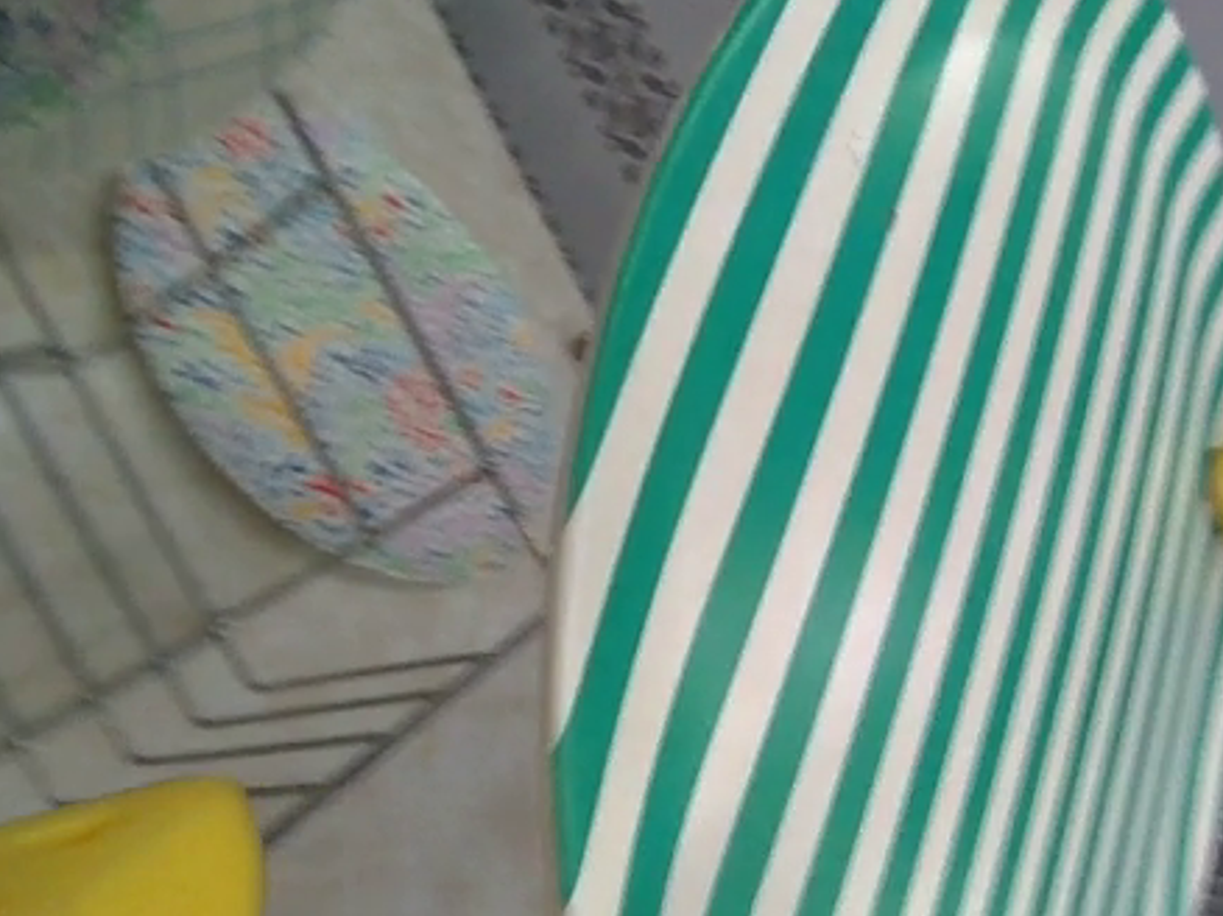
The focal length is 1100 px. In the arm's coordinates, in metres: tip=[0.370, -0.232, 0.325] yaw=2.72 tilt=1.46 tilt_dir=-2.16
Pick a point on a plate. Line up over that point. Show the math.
Plate: pixel (908, 487)
Going straight down, the gripper lands: left of the picture
Offset right in the picture ≈ 0.031 m
Offset up in the picture ≈ 0.075 m
Picture right, in the arm's axes = (cos(yaw), sin(yaw)) = (cos(2.72), sin(2.72)) = (-0.912, 0.409)
Picture up, in the arm's axes = (-sin(yaw), cos(yaw)) = (-0.409, -0.912)
Move = offset right · picture right + offset up · picture up = 0.031 · (-0.912, 0.409) + 0.075 · (-0.409, -0.912) = (-0.059, -0.056) m
Goal = tip + move = (0.370, -0.232) + (-0.059, -0.056) = (0.311, -0.288) m
Length of the move = √((-0.059)² + (-0.056)²) = 0.081 m
Lined up before the move (within 0.02 m)? 0.081 ≥ 0.02, so no
